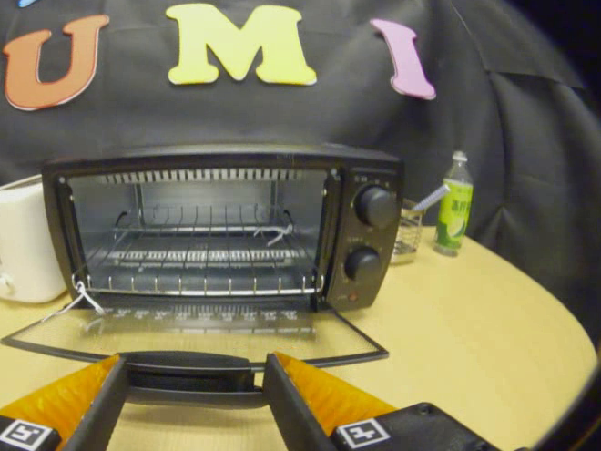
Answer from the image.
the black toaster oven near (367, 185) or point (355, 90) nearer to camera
black toaster oven near (367, 185)
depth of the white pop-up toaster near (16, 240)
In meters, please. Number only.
0.20
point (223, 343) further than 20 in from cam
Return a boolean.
False
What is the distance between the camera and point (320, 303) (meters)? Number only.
0.28
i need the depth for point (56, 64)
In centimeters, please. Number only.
44
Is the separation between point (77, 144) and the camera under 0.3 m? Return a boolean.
False
